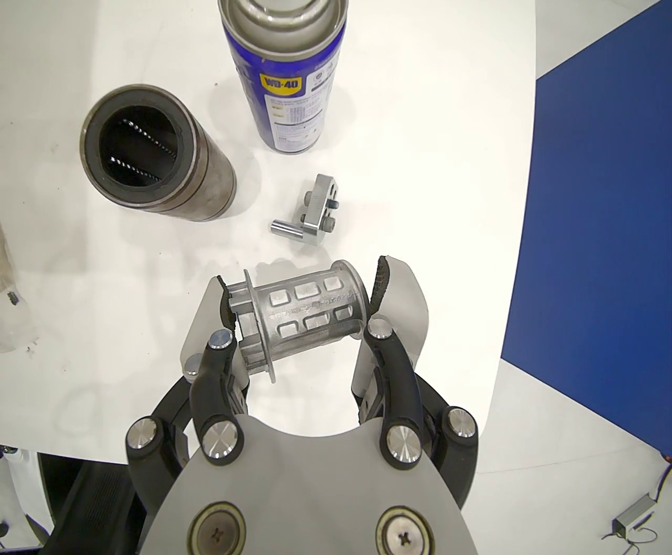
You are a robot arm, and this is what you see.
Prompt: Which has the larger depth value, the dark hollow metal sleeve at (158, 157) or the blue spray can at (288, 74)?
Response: Comparing how far the dark hollow metal sleeve at (158, 157) and the blue spray can at (288, 74) are from the camera, the farther is the dark hollow metal sleeve.

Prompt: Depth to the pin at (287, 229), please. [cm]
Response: The pin at (287, 229) lies at roughly 16.3 cm from the camera.

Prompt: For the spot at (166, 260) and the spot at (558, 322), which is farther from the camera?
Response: Out of the spot at (166, 260) and the spot at (558, 322), the one further from the camera is the spot at (558, 322).

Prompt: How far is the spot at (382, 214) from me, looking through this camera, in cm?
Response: The depth of the spot at (382, 214) is 18.1 cm.

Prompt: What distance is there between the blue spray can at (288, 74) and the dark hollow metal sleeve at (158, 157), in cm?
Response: The blue spray can at (288, 74) and the dark hollow metal sleeve at (158, 157) are 9.2 cm apart.

